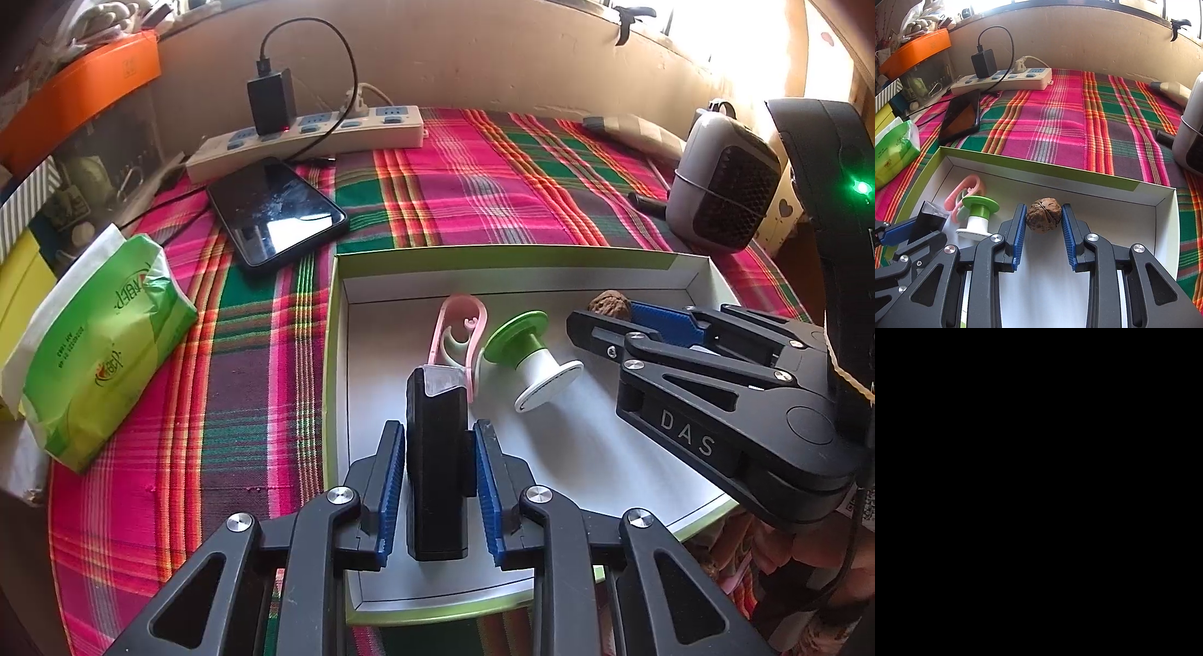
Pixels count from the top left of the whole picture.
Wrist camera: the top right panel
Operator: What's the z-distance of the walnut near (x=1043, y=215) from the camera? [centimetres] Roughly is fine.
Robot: 10cm.
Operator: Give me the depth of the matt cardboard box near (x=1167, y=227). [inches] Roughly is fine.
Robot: 3in.
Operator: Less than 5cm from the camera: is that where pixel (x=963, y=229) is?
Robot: No.
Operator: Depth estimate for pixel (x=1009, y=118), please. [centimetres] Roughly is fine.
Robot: 23cm.
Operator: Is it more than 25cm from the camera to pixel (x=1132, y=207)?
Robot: No.
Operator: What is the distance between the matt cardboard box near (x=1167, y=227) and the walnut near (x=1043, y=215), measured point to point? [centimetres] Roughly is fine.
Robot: 10cm.
